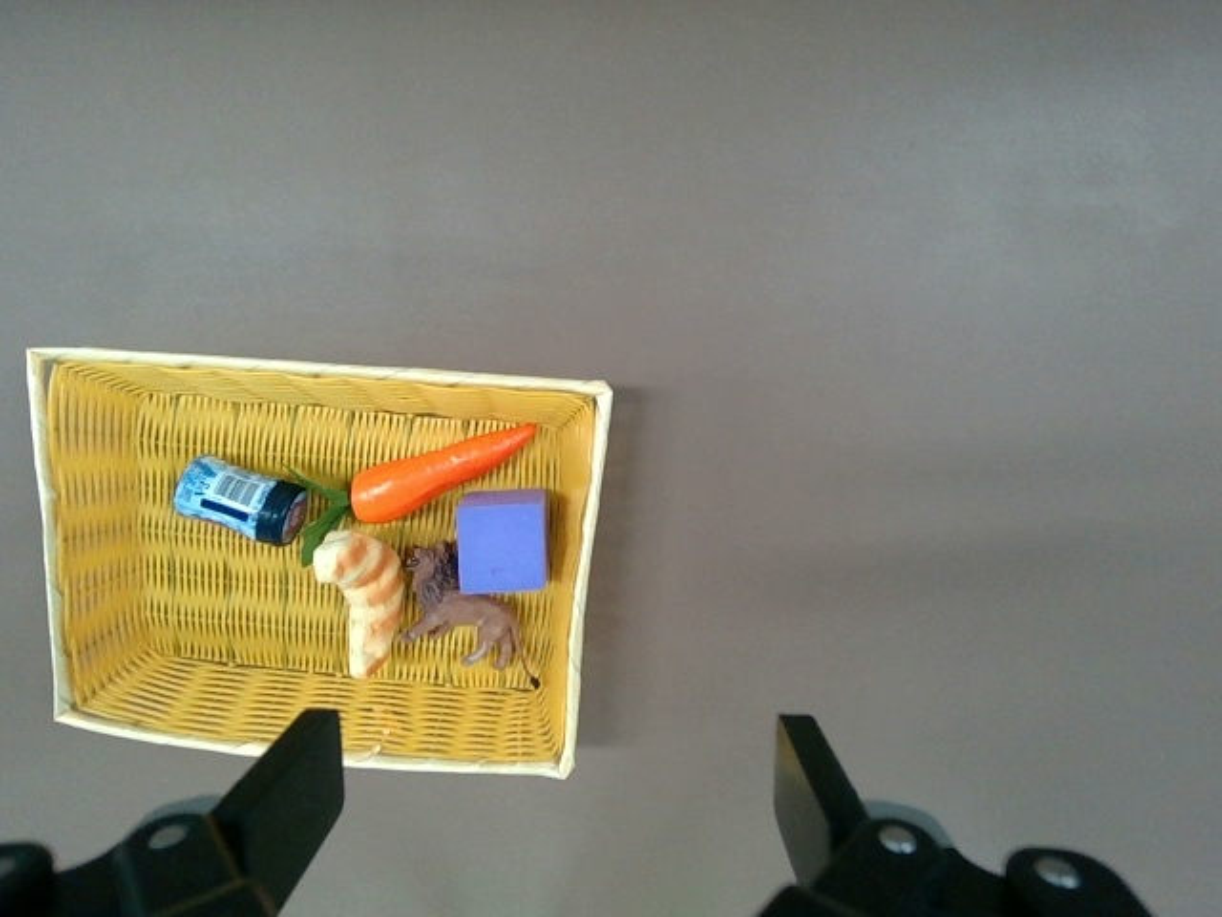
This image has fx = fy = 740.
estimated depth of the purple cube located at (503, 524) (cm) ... 51
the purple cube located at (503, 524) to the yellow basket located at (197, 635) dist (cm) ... 29
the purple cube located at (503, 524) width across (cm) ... 6
